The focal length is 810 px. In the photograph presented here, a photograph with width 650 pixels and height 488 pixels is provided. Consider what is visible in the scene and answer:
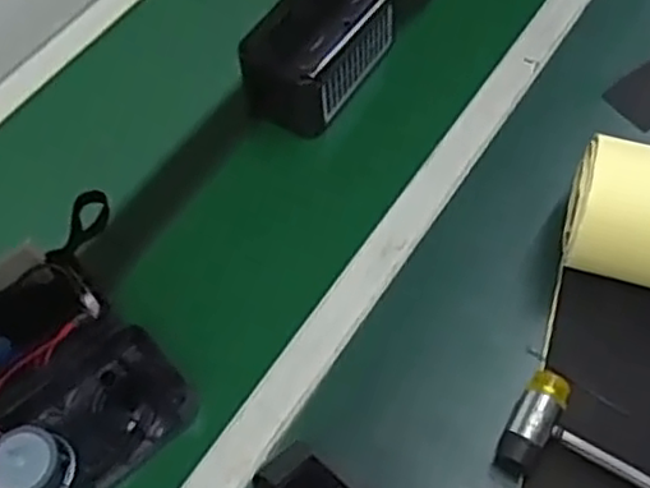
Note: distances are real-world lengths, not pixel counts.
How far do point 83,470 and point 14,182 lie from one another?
1.020 feet

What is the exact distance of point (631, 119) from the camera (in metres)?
0.812

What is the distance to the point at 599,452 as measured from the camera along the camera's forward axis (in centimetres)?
63.7

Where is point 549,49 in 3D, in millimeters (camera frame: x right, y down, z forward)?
(242, -210, 854)

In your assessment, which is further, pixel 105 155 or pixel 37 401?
pixel 105 155

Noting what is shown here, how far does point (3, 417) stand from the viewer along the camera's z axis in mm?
684

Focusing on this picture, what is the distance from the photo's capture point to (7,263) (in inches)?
27.63

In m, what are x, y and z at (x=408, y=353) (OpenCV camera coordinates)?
(0.073, 0.095, 0.717)

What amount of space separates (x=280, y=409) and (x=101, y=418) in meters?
0.146

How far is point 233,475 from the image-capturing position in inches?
25.75

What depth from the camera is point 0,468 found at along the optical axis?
0.625m

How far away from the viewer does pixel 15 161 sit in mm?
818

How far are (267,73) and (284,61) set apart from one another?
0.063 ft

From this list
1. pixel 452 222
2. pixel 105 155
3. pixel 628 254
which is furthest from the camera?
pixel 105 155

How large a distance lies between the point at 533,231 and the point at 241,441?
32.7 centimetres

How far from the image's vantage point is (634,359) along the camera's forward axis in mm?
674

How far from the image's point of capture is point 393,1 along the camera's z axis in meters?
0.836

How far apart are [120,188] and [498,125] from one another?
398 millimetres

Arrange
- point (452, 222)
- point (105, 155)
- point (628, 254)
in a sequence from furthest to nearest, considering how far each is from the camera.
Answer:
point (105, 155) > point (452, 222) > point (628, 254)

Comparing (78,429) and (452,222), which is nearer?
(78,429)

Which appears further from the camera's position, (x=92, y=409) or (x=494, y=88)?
(x=494, y=88)

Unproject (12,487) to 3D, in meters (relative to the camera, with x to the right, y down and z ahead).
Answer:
(-0.232, 0.180, 0.624)

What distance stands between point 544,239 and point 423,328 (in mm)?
147
